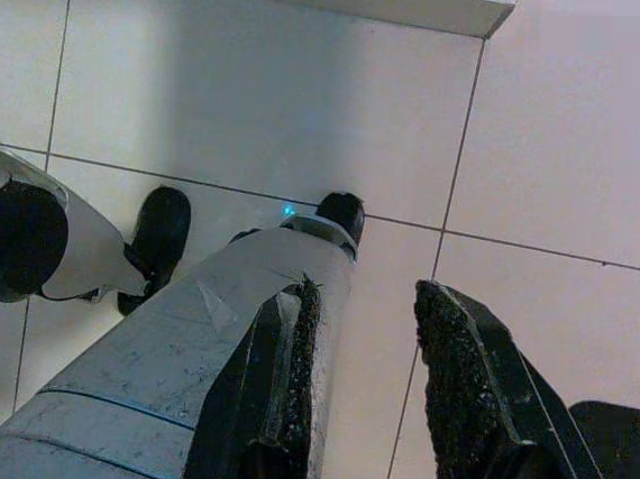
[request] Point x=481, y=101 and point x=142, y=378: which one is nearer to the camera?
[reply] point x=142, y=378
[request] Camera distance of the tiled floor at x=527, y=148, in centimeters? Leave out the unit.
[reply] 61
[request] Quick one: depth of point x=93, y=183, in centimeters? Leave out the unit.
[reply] 63
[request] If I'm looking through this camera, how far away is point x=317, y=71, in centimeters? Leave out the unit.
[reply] 61
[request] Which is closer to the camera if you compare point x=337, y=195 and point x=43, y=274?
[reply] point x=43, y=274
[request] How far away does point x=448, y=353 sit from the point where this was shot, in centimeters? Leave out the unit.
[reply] 9
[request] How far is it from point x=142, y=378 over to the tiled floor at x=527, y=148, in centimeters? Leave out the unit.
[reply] 61
